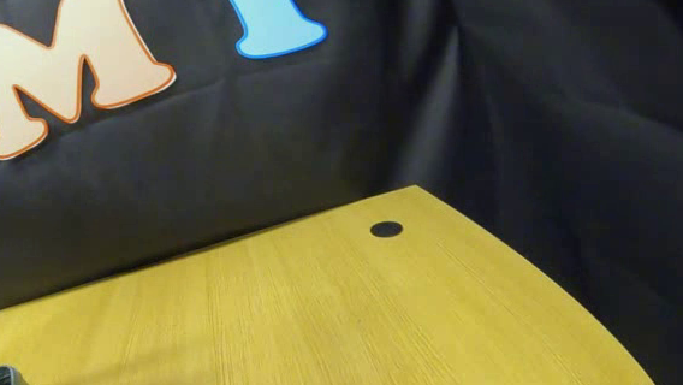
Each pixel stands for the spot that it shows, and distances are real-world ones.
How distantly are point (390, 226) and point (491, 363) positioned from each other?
0.375 m

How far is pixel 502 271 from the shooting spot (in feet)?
1.836

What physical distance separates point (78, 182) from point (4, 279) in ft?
1.001

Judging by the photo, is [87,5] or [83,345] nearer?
[83,345]

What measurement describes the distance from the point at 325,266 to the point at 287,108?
0.345m

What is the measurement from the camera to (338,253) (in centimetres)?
65.7

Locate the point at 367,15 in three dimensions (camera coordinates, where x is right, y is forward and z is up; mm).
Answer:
(94, 754, 432)

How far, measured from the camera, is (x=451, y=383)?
0.365 m

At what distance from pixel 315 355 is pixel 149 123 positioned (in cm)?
52.7

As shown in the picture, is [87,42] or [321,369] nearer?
[321,369]

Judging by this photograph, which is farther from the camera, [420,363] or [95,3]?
[95,3]

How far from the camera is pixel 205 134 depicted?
0.677 meters

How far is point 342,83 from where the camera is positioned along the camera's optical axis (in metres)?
0.767

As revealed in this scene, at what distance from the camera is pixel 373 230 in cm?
71.9

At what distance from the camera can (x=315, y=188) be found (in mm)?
799

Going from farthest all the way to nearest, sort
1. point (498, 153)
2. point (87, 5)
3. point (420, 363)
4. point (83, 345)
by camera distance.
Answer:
point (498, 153) > point (87, 5) > point (83, 345) > point (420, 363)

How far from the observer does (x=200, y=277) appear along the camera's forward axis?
63.3 centimetres

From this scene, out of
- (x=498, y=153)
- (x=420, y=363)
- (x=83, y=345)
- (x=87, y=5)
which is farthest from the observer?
(x=498, y=153)

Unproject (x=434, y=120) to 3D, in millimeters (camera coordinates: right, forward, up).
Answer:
(225, 871, 192)

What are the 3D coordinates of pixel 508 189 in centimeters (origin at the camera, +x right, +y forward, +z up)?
(43.4, 92.7, 3.4)

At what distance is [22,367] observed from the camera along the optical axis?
39.4 cm

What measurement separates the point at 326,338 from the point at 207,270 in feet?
1.006

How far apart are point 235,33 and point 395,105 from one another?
364 millimetres
